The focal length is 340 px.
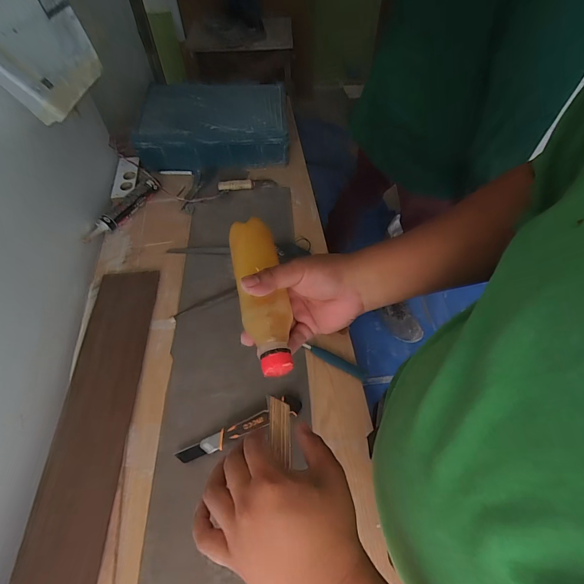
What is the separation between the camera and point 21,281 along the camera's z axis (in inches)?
34.93

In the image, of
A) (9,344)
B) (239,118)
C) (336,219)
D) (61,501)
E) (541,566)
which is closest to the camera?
(541,566)

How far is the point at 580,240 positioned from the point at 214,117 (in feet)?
3.578

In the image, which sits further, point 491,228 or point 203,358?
point 203,358

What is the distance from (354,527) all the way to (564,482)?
14.4 centimetres

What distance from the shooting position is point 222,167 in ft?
3.604

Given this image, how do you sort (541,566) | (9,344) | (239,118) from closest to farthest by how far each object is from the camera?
1. (541,566)
2. (9,344)
3. (239,118)

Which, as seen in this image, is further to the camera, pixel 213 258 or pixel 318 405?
pixel 213 258

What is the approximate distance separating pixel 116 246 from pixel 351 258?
0.798m

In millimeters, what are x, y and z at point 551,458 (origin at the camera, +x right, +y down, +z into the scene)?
(134, 86, 177)

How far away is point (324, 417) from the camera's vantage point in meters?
0.671

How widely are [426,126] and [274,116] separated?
493mm

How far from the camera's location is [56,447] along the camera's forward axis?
642mm

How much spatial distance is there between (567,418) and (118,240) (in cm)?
101.5

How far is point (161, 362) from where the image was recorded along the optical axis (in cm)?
73.4

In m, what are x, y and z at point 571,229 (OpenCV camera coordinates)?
(0.149, -0.033, 0.183)

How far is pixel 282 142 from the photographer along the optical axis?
104.1 centimetres

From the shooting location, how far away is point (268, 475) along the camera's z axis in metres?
0.258

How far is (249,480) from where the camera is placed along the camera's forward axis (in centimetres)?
26.6

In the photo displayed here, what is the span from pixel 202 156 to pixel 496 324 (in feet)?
3.386

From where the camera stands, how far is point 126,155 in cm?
106.7

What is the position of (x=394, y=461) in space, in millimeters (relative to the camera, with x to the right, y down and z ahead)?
(81, 135, 273)

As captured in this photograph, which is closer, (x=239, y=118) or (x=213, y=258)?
(x=213, y=258)
